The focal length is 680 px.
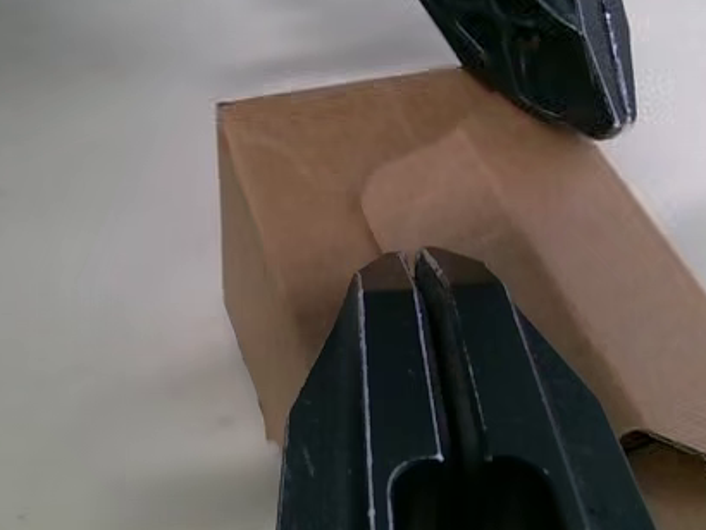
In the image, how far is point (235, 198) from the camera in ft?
0.392

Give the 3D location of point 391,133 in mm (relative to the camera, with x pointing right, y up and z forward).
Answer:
(7, 23, 118)

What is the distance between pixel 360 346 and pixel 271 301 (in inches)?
1.81

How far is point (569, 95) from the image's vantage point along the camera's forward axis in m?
0.115

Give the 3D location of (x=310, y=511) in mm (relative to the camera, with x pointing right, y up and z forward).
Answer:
(-4, -21, 58)

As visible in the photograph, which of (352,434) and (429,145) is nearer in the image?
(352,434)

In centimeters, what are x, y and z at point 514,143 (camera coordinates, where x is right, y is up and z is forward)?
(2.8, 2.1, 11.8)

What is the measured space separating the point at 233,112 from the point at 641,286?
75 millimetres

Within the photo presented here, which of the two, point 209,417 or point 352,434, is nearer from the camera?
point 352,434

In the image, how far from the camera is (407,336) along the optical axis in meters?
0.070

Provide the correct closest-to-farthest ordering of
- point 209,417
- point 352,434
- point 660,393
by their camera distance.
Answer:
1. point 352,434
2. point 660,393
3. point 209,417

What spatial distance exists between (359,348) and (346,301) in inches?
0.51

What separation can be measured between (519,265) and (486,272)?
0.050ft

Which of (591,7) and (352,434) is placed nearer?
(352,434)

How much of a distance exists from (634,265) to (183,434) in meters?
0.103

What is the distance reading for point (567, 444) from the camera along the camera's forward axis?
0.061 m

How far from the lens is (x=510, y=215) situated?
0.356 ft

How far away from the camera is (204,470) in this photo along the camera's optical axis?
15.1cm

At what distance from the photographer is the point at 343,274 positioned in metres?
0.104

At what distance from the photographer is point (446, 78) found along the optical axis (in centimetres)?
12.8

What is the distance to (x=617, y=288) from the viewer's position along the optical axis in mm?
102

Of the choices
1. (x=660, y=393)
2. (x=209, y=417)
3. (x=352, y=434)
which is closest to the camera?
(x=352, y=434)
